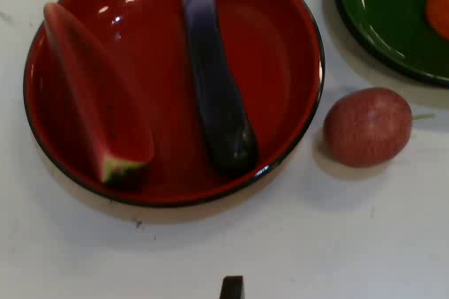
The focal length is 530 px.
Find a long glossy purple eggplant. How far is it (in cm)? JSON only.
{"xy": [228, 129], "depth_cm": 40.6}
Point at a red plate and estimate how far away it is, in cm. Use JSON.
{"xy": [271, 32], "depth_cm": 47.7}
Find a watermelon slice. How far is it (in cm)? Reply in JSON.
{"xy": [117, 133], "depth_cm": 37.9}
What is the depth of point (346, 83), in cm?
46.4
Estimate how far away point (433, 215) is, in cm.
41.7
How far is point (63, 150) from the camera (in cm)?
42.4
